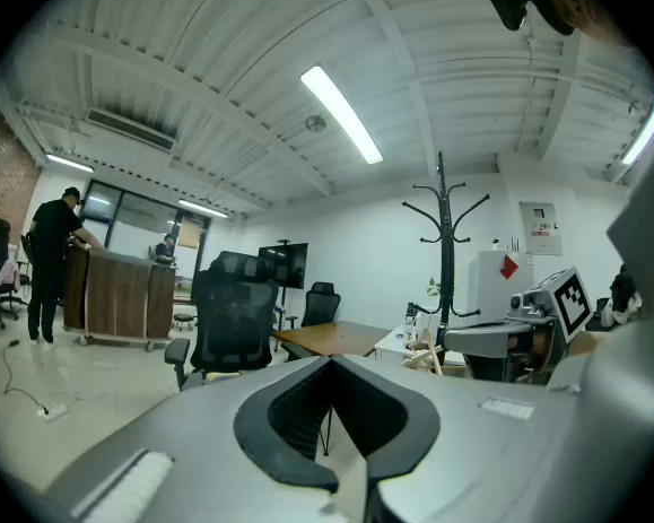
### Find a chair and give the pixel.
(230, 317)

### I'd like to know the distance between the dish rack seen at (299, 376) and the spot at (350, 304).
I can't see the dish rack here.

